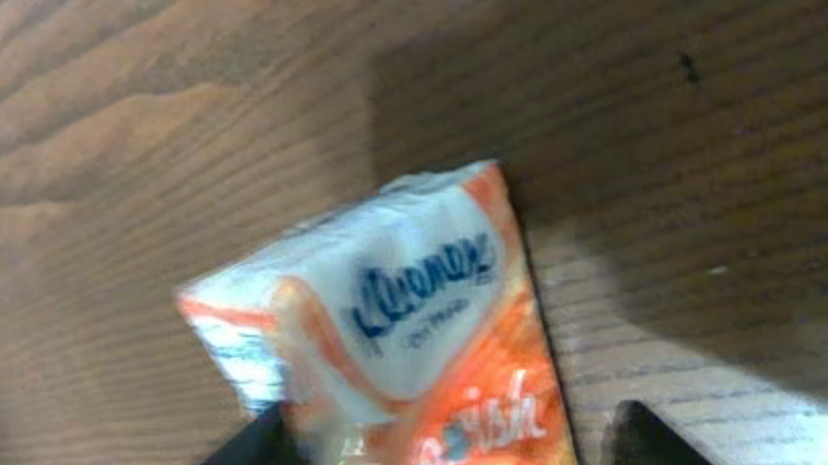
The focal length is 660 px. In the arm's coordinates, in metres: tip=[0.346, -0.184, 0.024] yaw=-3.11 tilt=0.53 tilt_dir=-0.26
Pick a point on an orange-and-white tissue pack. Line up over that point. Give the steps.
Orange-and-white tissue pack: at (370, 325)
Where the gripper would land: (442, 437)
Offset right in the picture ≈ -0.007 m
Offset up in the picture ≈ 0.019 m
Picture right, in the arm's axes = (cos(yaw), sin(yaw)) = (cos(-3.11), sin(-3.11)) = (-1.000, -0.032)
Picture up, in the arm's axes = (-sin(yaw), cos(yaw)) = (0.032, -1.000)
Move = offset right * picture right + offset up * picture up = -0.007 * (-1.000, -0.032) + 0.019 * (0.032, -1.000) = (0.008, -0.019) m
Target = tip + move = (0.346, -0.184) + (0.008, -0.019) = (0.354, -0.203) m
Length of the move = sqrt(0.008^2 + (-0.019)^2) = 0.021 m
Lined up already (within 0.02 m)? 0.021 >= 0.02, so no
